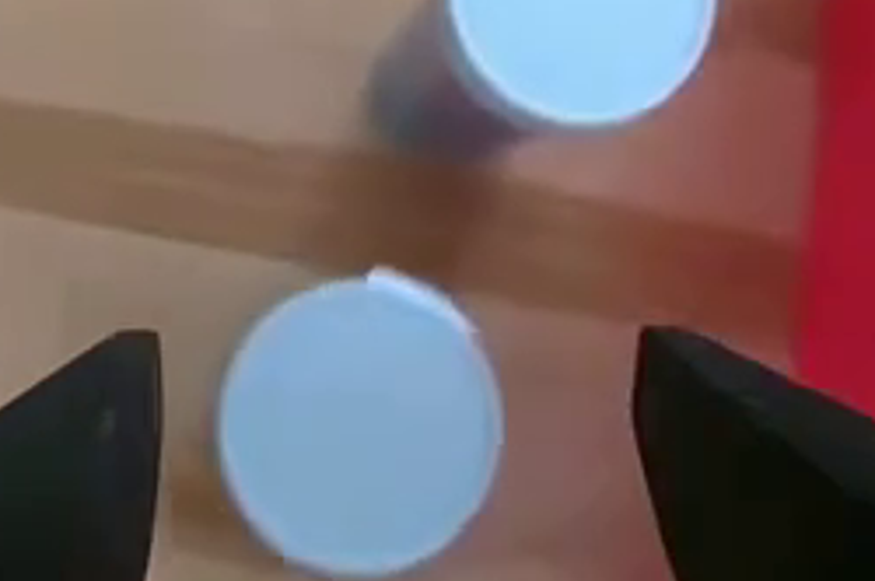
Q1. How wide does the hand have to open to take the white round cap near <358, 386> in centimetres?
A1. 2.6 centimeters

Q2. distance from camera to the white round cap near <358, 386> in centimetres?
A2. 10.3 centimeters

